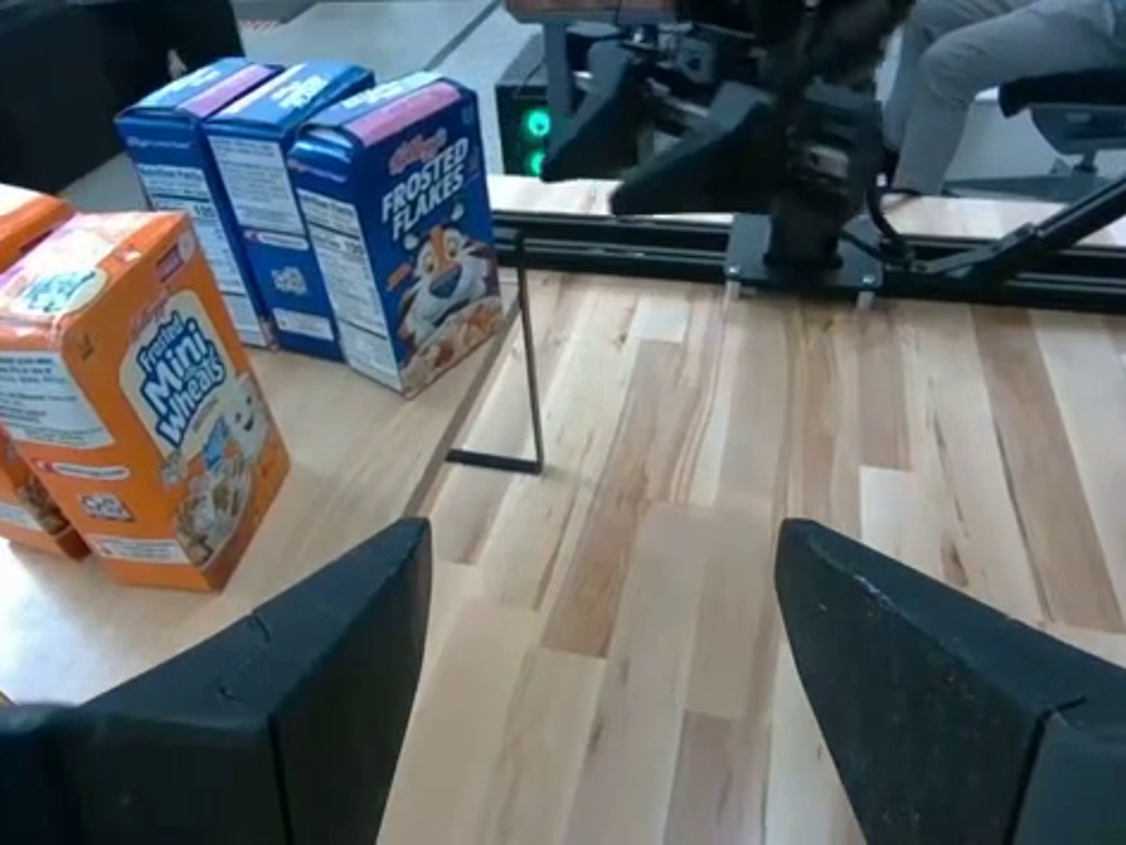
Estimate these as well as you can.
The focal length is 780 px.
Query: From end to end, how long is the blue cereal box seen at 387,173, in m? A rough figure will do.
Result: approx. 0.13 m
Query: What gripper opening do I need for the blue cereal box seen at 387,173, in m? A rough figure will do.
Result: approx. 0.08 m
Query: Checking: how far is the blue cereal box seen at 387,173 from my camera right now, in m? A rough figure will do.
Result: approx. 0.31 m
